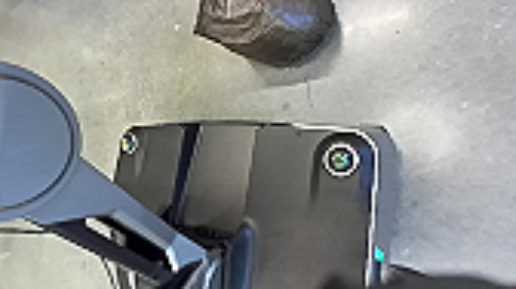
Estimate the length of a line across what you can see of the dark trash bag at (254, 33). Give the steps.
True size ≈ 34.9 cm
Opposite edges: (195, 33), (330, 33)
Apparent size = 330 - 195 = 135 px
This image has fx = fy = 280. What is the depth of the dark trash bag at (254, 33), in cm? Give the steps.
Distance = focal length · true size / apparent size = 280 · 34.9 / 135 = 72.4 cm
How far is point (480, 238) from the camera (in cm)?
58.6
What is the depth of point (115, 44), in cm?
124.2
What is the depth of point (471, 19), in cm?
62.6
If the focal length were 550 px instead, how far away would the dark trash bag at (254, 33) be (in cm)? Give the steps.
Distance = focal length · true size / apparent size = 550 · 34.9 / 135 = 142.2 cm
